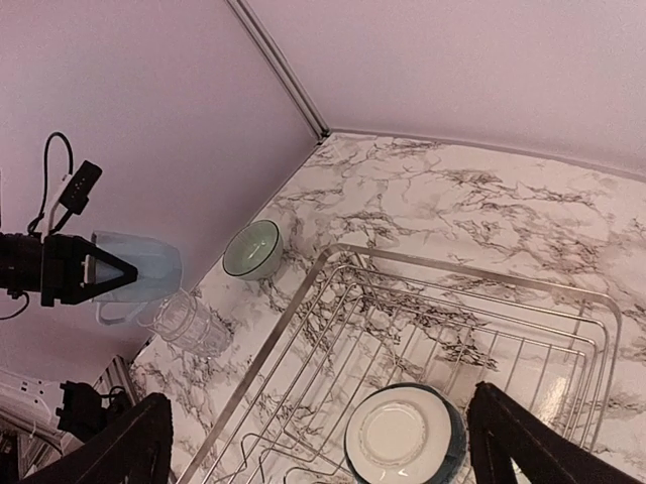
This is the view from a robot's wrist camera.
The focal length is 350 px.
Now find how far the point at (346,330) is from the point at (482,205). (in metres) Answer: 0.257 m
need distance the point at (532,312) to the point at (265,310)
(in metres) Answer: 0.381 m
distance from the point at (177,29) to the point at (532,404) (metres)? Answer: 0.823 m
Where along the depth axis is the point at (265,310), counting from the camera (metres)? Answer: 0.537 m
Where along the depth axis is the point at (177,29), counting from the camera (metres)? Answer: 0.576 m
Out of the point at (532,312) and the point at (482,205), which is closer in? Answer: the point at (532,312)
Find the distance between the point at (322,273) and the camera. (in metres) Answer: 0.525 m
Has the point at (532,404) got more than 0.4 m of space between it and the camera? (Y/N) Answer: N
